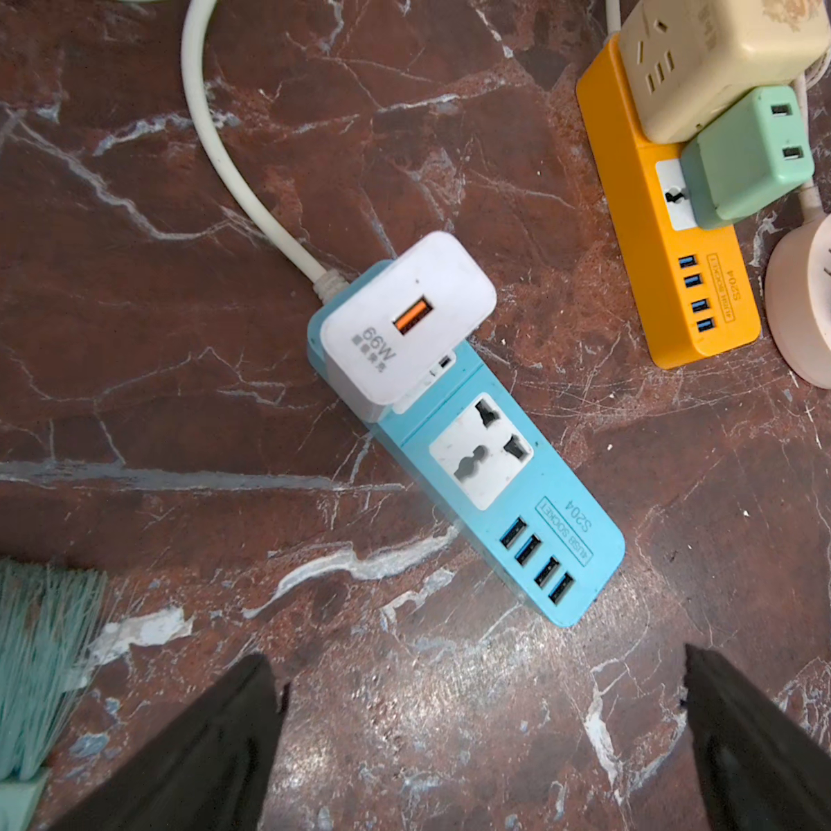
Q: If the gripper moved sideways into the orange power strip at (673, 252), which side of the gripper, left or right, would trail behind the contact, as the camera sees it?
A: left
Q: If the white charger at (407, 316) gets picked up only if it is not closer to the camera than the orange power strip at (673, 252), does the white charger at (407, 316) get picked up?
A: no
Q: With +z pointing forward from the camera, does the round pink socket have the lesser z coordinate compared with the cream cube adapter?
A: no
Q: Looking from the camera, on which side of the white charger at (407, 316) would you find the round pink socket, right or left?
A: right
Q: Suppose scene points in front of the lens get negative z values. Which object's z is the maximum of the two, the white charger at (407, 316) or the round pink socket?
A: the white charger
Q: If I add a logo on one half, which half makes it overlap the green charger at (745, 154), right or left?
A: right
